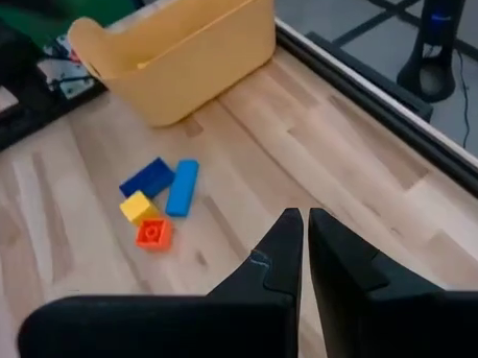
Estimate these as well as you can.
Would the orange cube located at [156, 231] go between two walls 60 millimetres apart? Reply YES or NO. YES
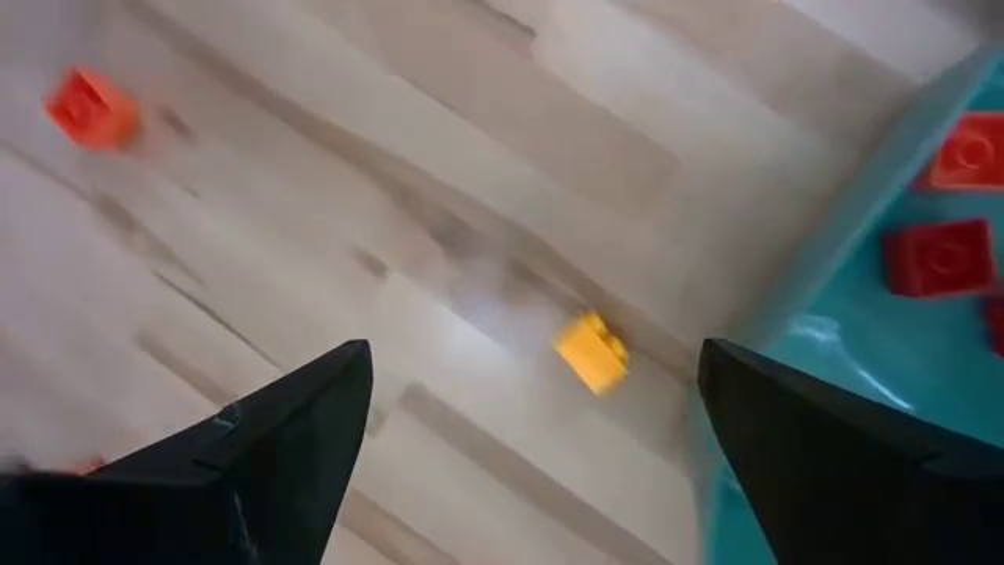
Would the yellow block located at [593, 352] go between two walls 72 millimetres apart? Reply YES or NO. YES
